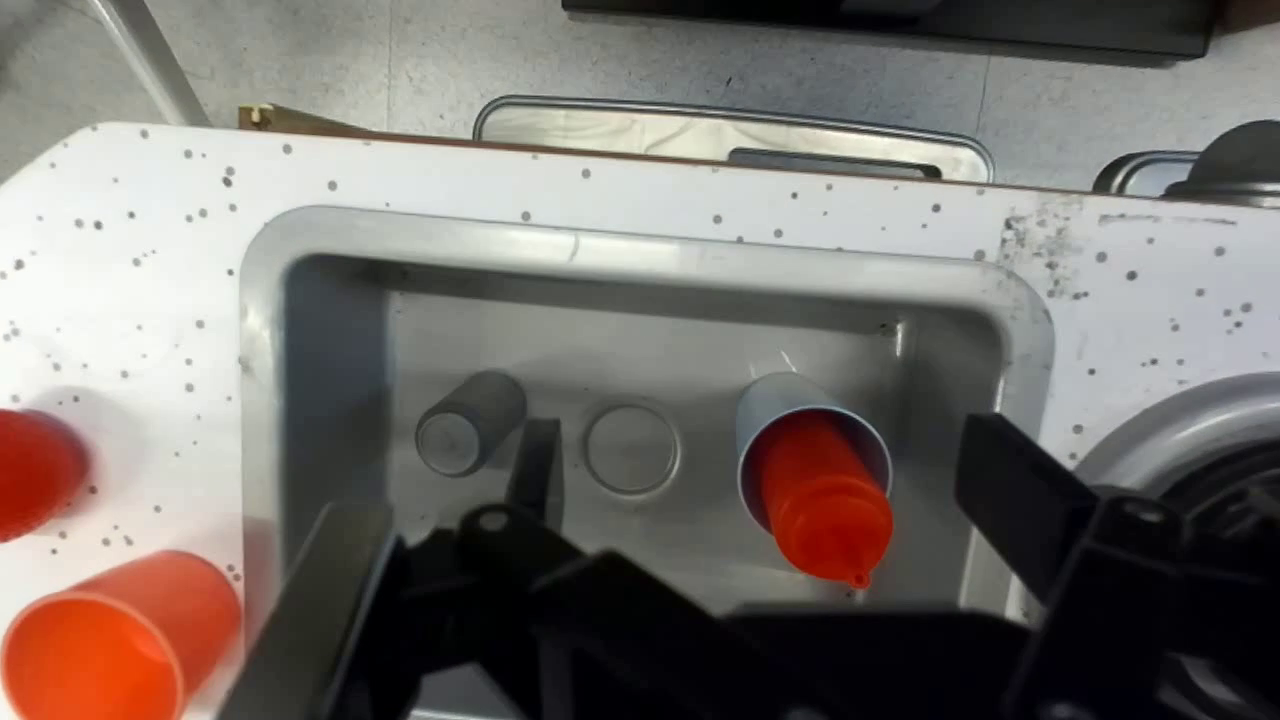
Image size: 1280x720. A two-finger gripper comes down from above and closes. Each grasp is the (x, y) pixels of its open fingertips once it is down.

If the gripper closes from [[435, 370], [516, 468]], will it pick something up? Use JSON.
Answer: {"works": true}

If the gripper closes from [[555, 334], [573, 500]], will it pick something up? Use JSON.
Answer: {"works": false, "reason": "misses"}

